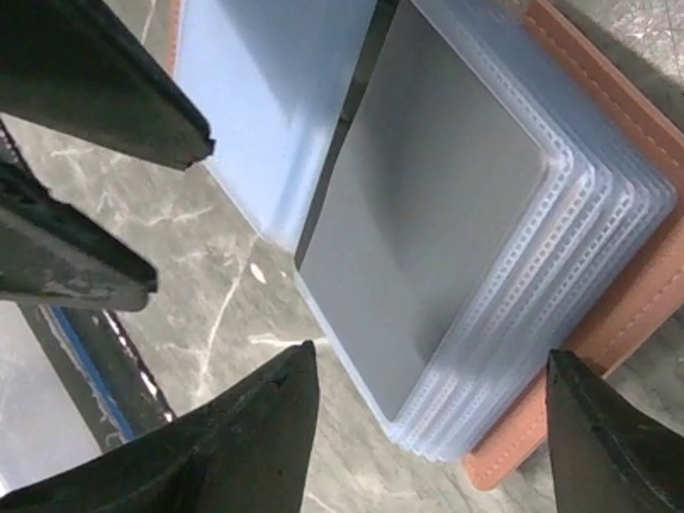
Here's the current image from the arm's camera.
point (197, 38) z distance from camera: 20.4 cm
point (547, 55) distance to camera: 13.2 cm
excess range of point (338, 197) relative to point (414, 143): 2.9 cm
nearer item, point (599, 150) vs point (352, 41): Point (599, 150)
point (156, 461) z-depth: 9.0 cm
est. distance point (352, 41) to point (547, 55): 4.4 cm
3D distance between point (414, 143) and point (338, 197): 3.4 cm
